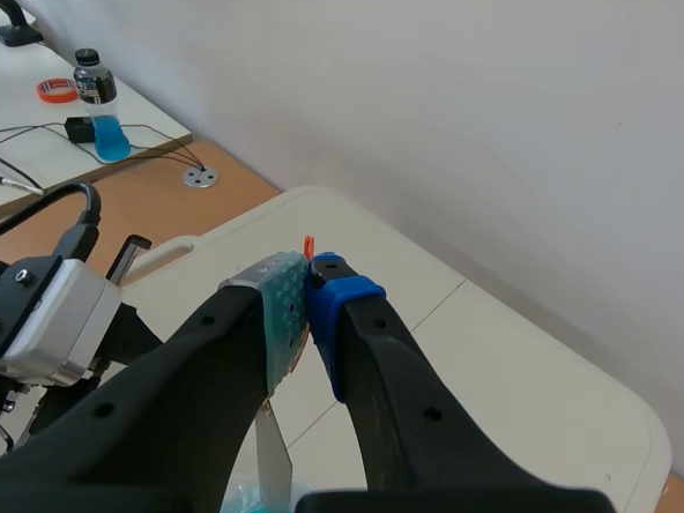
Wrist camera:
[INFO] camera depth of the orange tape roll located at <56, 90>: 44.4 in
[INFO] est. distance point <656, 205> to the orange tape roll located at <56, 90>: 50.8 in
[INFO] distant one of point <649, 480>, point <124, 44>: Point <124, 44>
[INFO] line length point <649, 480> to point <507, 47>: 19.1 in
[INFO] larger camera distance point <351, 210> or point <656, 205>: Point <351, 210>
